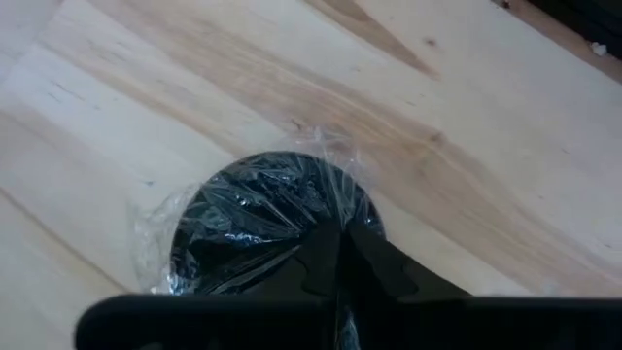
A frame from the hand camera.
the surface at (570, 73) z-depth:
11.9 cm
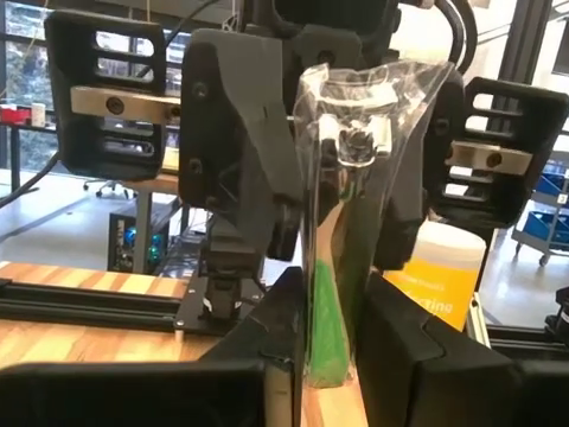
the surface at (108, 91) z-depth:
14.0 cm
